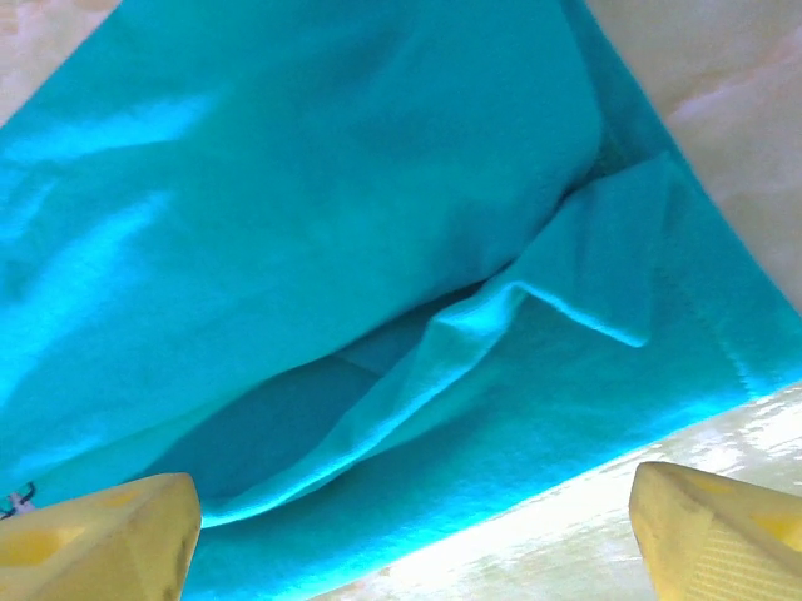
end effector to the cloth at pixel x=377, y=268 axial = 63mm.
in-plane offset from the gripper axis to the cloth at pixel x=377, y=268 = 10mm left and 21mm up.
